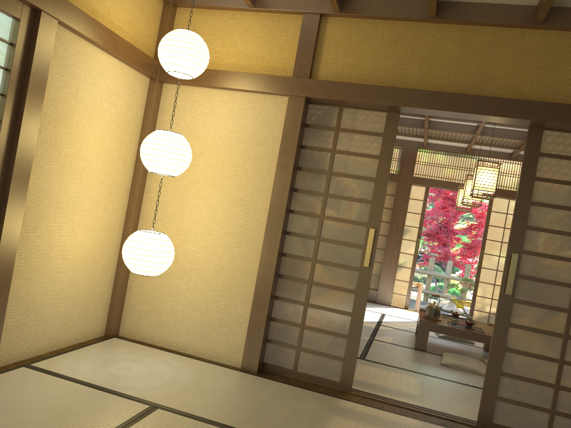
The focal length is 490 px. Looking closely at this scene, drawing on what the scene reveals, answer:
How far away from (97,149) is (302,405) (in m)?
2.39

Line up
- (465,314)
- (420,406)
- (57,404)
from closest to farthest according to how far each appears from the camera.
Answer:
(57,404)
(420,406)
(465,314)

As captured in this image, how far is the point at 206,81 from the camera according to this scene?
4120mm

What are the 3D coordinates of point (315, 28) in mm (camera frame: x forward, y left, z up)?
(3914, -241, 1472)

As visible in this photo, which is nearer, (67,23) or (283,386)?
(67,23)

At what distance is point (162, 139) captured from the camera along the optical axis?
3355 mm

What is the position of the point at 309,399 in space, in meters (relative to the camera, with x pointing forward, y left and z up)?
(3.53, -0.17, -1.33)

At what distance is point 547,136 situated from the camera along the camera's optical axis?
3601mm

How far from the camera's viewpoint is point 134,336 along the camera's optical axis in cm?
425

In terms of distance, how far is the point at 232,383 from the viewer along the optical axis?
3594 millimetres

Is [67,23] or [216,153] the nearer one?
[67,23]

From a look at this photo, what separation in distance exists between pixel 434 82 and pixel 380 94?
1.35 ft

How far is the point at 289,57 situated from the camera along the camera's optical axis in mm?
4014

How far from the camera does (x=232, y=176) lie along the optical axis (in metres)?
4.09

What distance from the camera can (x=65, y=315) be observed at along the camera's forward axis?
370 centimetres

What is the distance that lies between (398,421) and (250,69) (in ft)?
9.59

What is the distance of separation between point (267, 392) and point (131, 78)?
2652 mm

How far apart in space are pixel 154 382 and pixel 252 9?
2974mm

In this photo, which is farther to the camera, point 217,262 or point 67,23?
point 217,262

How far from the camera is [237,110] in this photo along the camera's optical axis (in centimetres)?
411

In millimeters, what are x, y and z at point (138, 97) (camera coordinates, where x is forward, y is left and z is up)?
(4108, 1225, 970)

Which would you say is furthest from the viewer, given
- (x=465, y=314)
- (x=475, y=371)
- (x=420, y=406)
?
(x=465, y=314)

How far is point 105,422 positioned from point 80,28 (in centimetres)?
245
